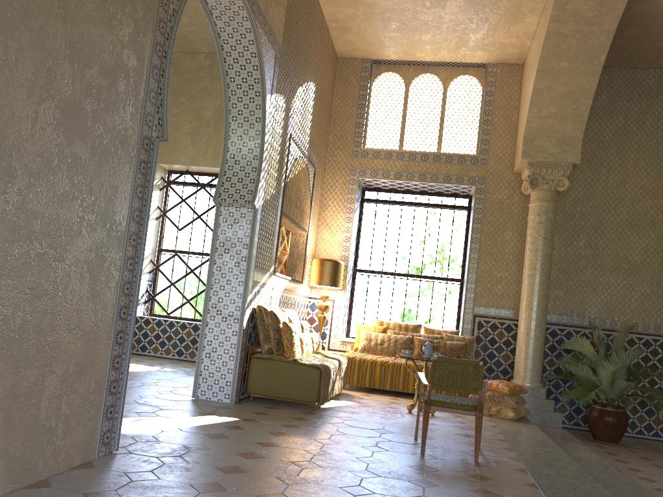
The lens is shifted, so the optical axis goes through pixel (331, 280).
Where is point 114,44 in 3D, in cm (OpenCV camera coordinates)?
(-186, -202, 491)

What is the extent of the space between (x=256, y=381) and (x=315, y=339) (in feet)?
7.00

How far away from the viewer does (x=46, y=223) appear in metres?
4.29

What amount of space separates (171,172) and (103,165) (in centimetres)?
1103

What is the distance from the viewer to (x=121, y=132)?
5.15m

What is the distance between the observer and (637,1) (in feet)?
35.0

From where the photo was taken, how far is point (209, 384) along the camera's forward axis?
356 inches

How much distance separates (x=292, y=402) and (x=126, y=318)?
4.82 metres

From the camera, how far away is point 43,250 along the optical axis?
428cm

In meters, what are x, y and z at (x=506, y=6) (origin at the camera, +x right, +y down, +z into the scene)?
(3.45, -5.40, 11.28)

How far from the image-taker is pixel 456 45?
42.9 ft

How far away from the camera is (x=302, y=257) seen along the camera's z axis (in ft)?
42.3

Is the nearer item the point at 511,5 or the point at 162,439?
the point at 162,439

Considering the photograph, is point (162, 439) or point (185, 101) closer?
point (162, 439)

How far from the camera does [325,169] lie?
1419cm

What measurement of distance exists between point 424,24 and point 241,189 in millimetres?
6199

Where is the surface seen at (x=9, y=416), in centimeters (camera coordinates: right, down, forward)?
(-230, 97, 410)

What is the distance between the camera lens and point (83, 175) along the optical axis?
466 centimetres

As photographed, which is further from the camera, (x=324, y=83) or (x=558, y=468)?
(x=324, y=83)

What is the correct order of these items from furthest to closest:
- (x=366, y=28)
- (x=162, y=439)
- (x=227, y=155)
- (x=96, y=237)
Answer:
(x=366, y=28) → (x=227, y=155) → (x=162, y=439) → (x=96, y=237)

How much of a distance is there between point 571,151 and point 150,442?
10.3 metres

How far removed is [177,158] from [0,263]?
11546mm

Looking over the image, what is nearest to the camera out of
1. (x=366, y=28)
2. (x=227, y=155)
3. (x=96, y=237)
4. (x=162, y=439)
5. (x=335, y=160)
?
(x=96, y=237)
